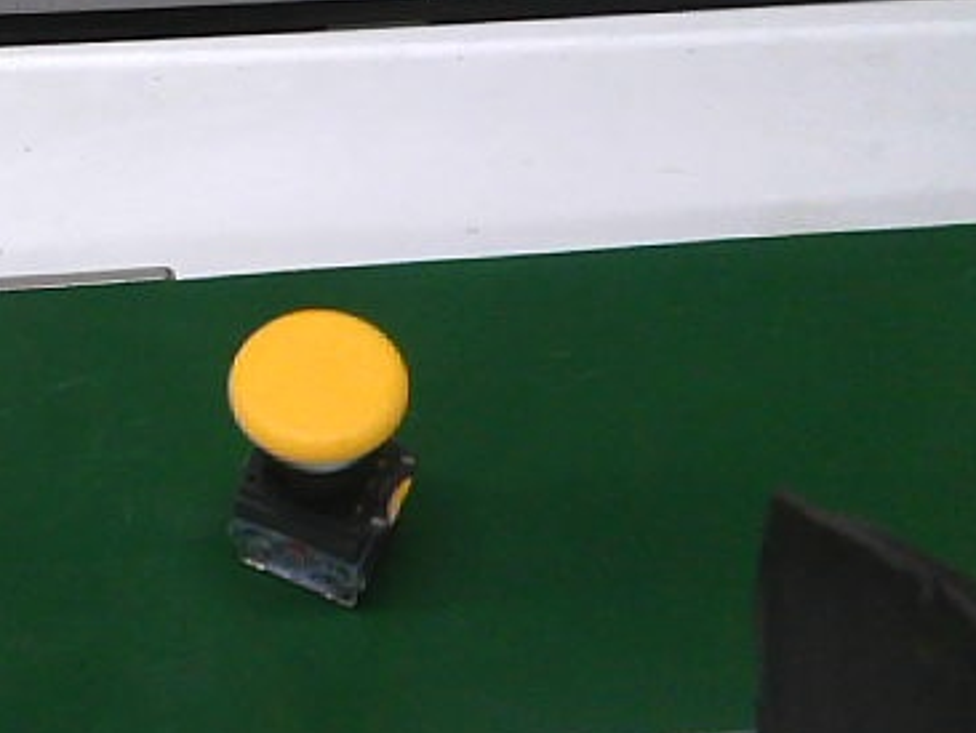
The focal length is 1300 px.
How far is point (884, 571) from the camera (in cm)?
8.6
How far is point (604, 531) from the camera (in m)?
0.33
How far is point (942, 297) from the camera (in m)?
0.38
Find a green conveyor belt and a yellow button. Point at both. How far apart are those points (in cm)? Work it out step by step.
Green conveyor belt: pixel (942, 379), depth ~ 36.0 cm
Yellow button: pixel (321, 390), depth ~ 27.9 cm
Offset across the image ~ 17.1 cm
Depth offset = 36.0 - 27.9 = 8.1 cm
Straight-line distance = sqrt(offset across the image**2 + depth offset**2) = sqrt(17.1**2 + 8.1**2) = 18.9 cm
